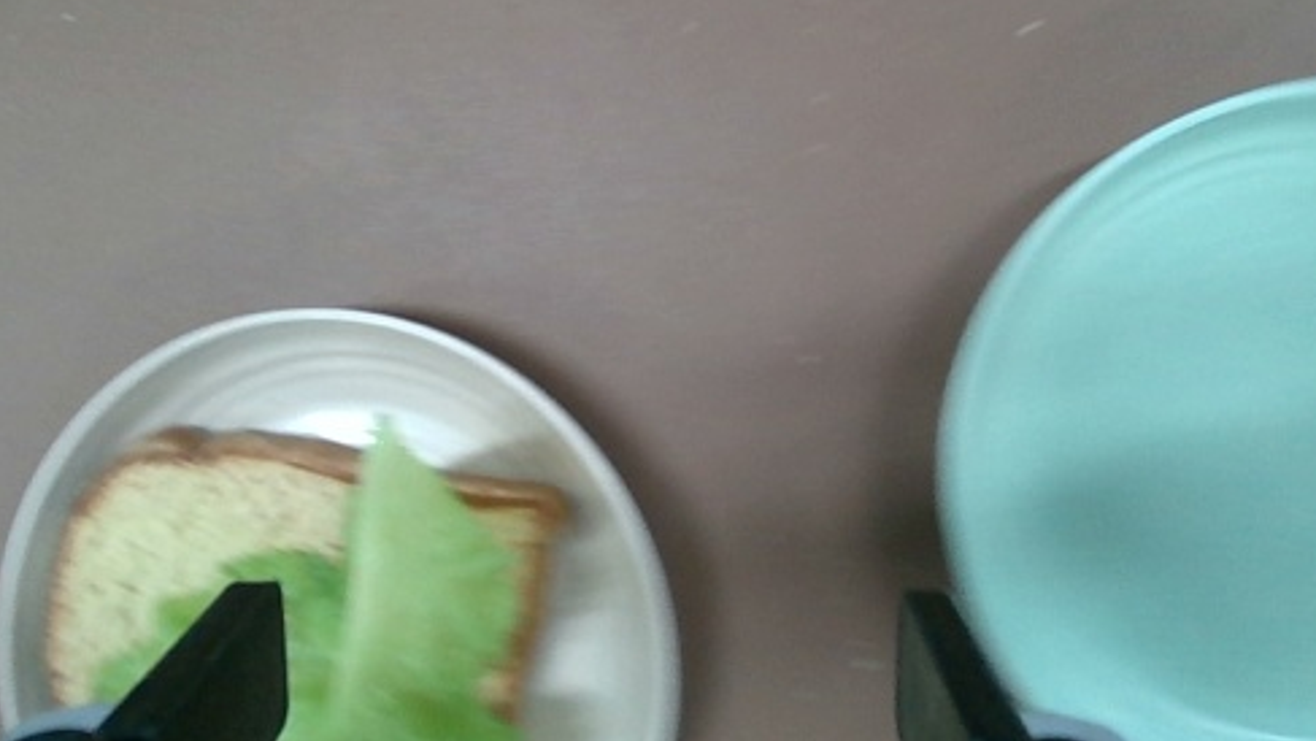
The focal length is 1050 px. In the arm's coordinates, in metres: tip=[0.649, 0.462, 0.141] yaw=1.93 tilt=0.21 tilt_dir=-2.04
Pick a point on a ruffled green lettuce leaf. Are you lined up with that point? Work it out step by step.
Ruffled green lettuce leaf: at (409, 663)
Spot straight below the gripper: (700, 455)
Offset right in the image ≈ -0.069 m
Offset up in the image ≈ -0.045 m
Image right, in the arm's axes = (cos(yaw), sin(yaw)) = (cos(1.93), sin(1.93)) = (-0.352, 0.936)
Image up, in the arm's axes = (-sin(yaw), cos(yaw)) = (-0.936, -0.352)
Move = offset right × image right + offset up × image up = -0.069 × (-0.352, 0.936) + (-0.045) × (-0.936, -0.352) = (0.066, -0.049) m
New position = tip + move = (0.649, 0.462) + (0.066, -0.049) = (0.715, 0.413) m
Length of the move = √(0.066² + (-0.049)²) = 0.082 m
Lined up (within 0.02 m)? 0.082 ≥ 0.02, so no
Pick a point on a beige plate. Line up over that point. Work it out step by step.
Beige plate: at (612, 623)
Spot straight below the gripper: (700, 455)
Offset right in the image ≈ -0.025 m
Offset up in the image ≈ -0.046 m
Image right, in the arm's axes = (cos(yaw), sin(yaw)) = (cos(1.93), sin(1.93)) = (-0.352, 0.936)
Image up, in the arm's axes = (-sin(yaw), cos(yaw)) = (-0.936, -0.352)
Move = offset right × image right + offset up × image up = -0.025 × (-0.352, 0.936) + (-0.046) × (-0.936, -0.352) = (0.052, -0.007) m
New position = tip + move = (0.649, 0.462) + (0.052, -0.007) = (0.701, 0.455) m
Length of the move = √(0.052² + (-0.007)²) = 0.052 m
Lined up before moving (within 0.02 m)? 0.052 ≥ 0.02, so no
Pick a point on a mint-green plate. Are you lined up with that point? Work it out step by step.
Mint-green plate: at (1260, 444)
Spot straight below the gripper: (700, 455)
Offset right in the image ≈ 0.153 m
Offset up in the image ≈ 0.004 m
Image right, in the arm's axes = (cos(yaw), sin(yaw)) = (cos(1.93), sin(1.93)) = (-0.352, 0.936)
Image up, in the arm's axes = (-sin(yaw), cos(yaw)) = (-0.936, -0.352)
Move = offset right × image right + offset up × image up = 0.153 × (-0.352, 0.936) + 0.004 × (-0.936, -0.352) = (-0.058, 0.142) m
New position = tip + move = (0.649, 0.462) + (-0.058, 0.142) = (0.591, 0.604) m
Length of the move = √((-0.058)² + 0.142²) = 0.153 m
Lined up (within 0.02 m)? 0.153 ≥ 0.02, so no
